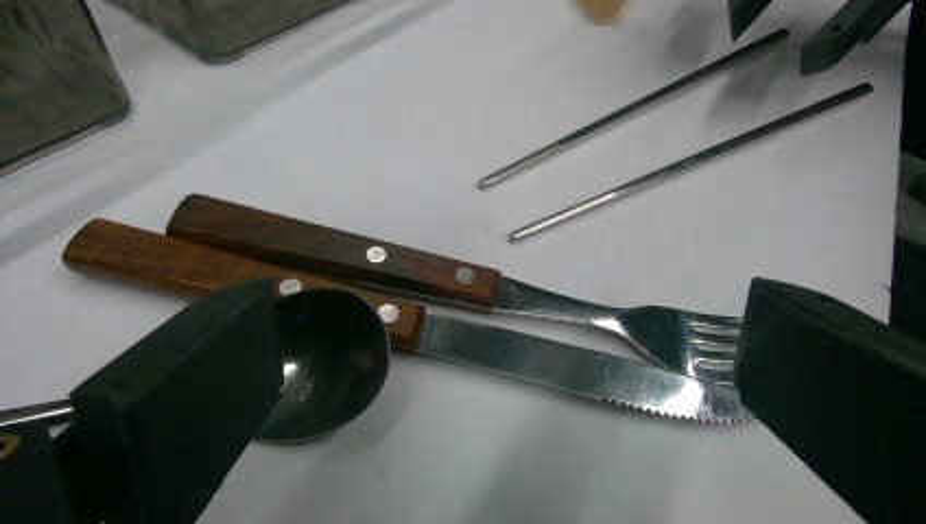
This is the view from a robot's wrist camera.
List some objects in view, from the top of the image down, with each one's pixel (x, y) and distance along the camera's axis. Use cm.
- dark transparent plastic container: [60, 84]; 14.6 cm
- metal chopstick: [527, 162]; 18.6 cm
- knife with wooden handle: [105, 247]; 12.5 cm
- fork with wooden handle: [680, 341]; 14.4 cm
- metal spoon: [335, 346]; 11.7 cm

